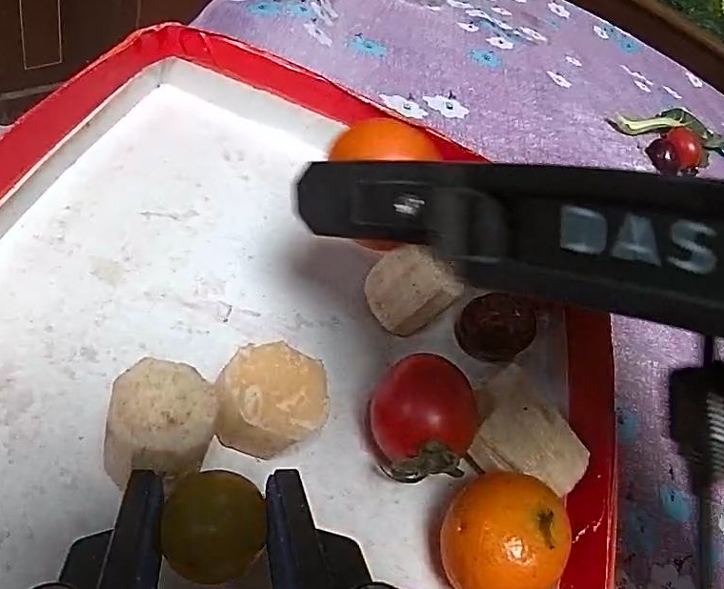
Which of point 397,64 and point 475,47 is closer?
point 397,64

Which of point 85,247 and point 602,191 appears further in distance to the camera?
point 85,247

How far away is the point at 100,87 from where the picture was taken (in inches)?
7.45

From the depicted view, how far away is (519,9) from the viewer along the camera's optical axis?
564 millimetres

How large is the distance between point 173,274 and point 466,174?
11.6 centimetres

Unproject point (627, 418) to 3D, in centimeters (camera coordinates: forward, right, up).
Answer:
(22.1, 11.2, -4.7)

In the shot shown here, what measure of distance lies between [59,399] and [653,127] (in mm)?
474

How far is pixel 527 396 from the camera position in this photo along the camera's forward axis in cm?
15.9

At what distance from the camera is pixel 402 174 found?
4.90 inches

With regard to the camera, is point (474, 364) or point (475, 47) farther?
point (475, 47)

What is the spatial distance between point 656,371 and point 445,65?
0.240 m

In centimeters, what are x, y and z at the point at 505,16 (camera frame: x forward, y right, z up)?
(51.9, 15.3, 26.7)

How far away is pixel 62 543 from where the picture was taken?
11.2 centimetres

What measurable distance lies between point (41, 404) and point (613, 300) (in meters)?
0.131

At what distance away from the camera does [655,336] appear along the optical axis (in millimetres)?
263

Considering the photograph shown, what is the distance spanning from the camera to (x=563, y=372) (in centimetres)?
20.8

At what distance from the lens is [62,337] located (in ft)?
0.477

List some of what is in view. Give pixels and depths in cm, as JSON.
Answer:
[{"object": "dark fruit", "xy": [496, 328], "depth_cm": 19.4}, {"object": "small green-yellow round fruit", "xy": [212, 533], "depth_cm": 10.6}, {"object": "orange", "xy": [379, 139], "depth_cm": 14.8}, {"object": "tomato", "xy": [422, 409], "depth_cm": 14.5}]
